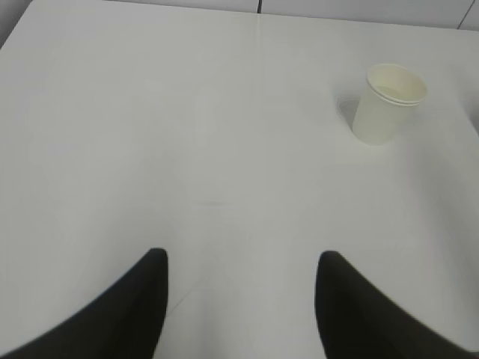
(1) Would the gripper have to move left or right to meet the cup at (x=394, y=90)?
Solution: right
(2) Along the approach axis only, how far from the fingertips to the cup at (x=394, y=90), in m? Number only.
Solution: 0.389
